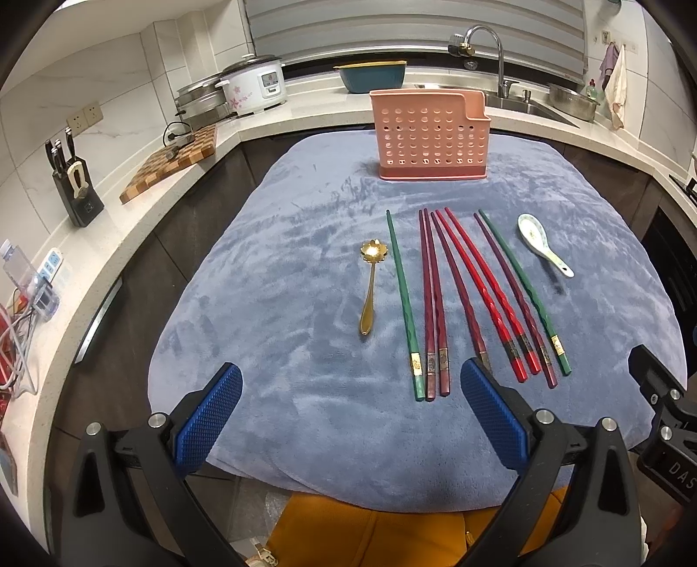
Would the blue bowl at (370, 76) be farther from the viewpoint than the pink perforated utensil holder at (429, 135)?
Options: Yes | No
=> Yes
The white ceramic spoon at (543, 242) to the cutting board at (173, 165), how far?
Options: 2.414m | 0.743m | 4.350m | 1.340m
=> 0.743m
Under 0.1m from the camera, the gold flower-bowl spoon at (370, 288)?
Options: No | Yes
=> No
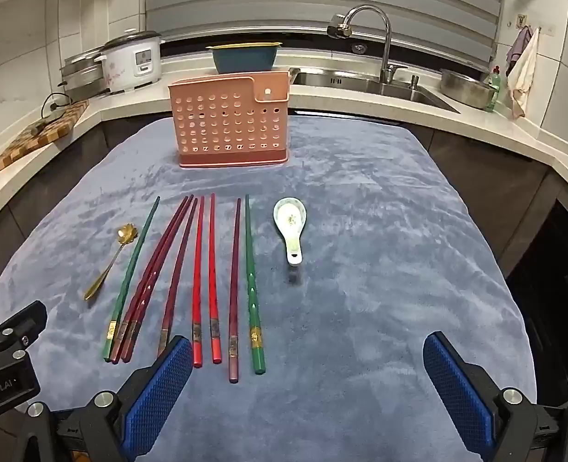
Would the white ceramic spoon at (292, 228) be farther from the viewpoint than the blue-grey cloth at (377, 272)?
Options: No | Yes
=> Yes
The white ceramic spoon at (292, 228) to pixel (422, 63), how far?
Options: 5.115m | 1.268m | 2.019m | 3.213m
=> 1.268m
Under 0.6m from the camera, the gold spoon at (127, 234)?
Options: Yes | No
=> Yes
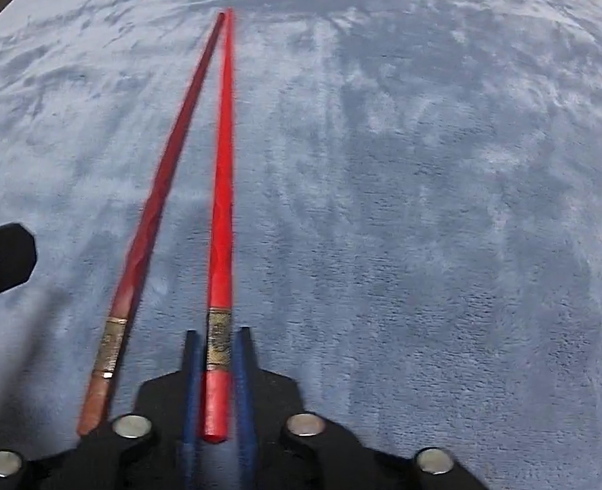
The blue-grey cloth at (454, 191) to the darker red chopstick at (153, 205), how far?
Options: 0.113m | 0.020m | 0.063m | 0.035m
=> 0.113m
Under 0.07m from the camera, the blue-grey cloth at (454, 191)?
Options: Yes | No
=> No
